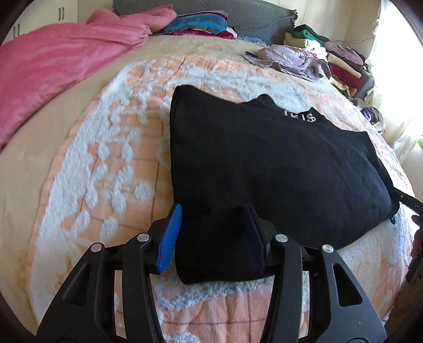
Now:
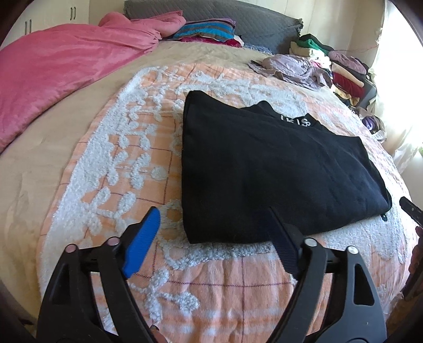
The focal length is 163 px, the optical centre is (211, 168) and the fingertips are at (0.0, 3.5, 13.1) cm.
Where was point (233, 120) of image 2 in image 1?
[230, 117]
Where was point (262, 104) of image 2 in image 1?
[263, 97]
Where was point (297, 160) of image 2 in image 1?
[307, 166]
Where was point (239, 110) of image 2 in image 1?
[237, 105]
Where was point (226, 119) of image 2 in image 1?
[222, 117]
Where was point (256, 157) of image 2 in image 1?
[259, 164]
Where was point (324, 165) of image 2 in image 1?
[338, 170]
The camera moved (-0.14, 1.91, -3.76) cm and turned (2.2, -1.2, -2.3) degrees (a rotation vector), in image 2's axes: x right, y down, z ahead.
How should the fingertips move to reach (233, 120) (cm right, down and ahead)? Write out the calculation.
Same point in image 1: (230, 117)
Lens distortion: small
With the camera's turn undone = (230, 117) rotated by (-2.2, 1.2, 2.3) degrees = (235, 125)
Shift in y = 125 − 120 = 5 px, too small to triangulate
Depth ≈ 23.2 cm
Right of the camera ≈ 3.3 cm
Down from the camera ≈ -7.1 cm
Offset = (right, down, depth) − fingertips = (3.3, -7.1, 23.2) − (0.0, 3.5, 13.1) = (3.3, -10.6, 10.1) cm
Between the fingers? no
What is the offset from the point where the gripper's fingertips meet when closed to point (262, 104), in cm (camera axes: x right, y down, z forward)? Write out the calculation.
Same point in image 1: (263, 97)
Lens distortion: too large to triangulate
Depth ≈ 29.2 cm
Right of the camera ≈ 10.1 cm
Down from the camera ≈ -12.6 cm
Offset = (right, down, depth) − fingertips = (10.1, -12.6, 29.2) − (0.0, 3.5, 13.1) = (10.1, -16.1, 16.1) cm
Between the fingers? no
